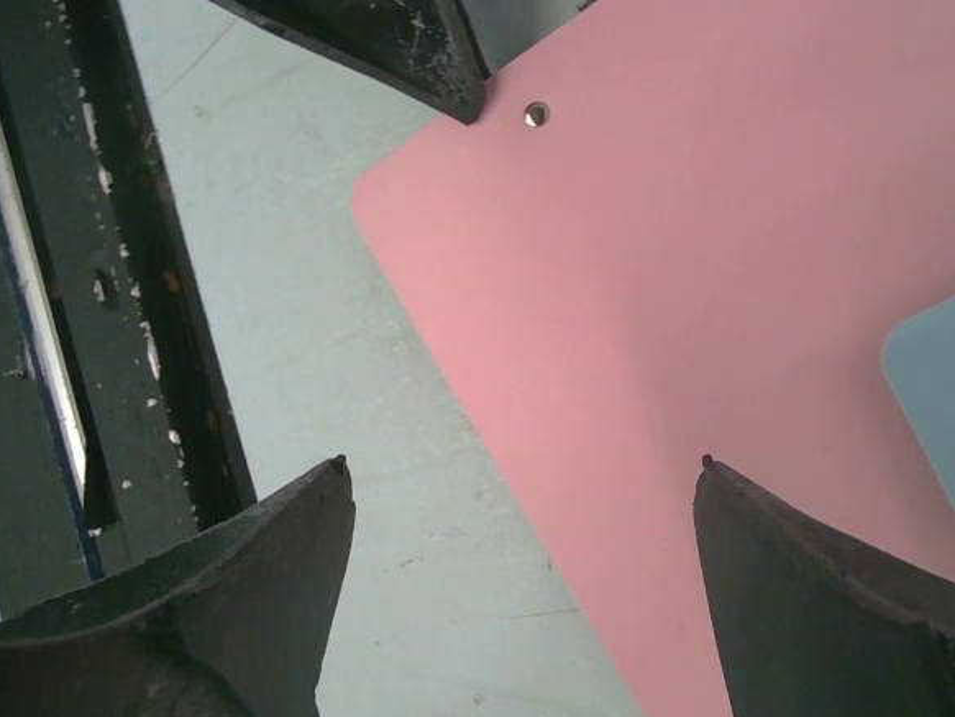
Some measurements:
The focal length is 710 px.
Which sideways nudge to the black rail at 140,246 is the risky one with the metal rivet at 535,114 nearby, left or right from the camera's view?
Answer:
right
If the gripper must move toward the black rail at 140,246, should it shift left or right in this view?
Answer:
left
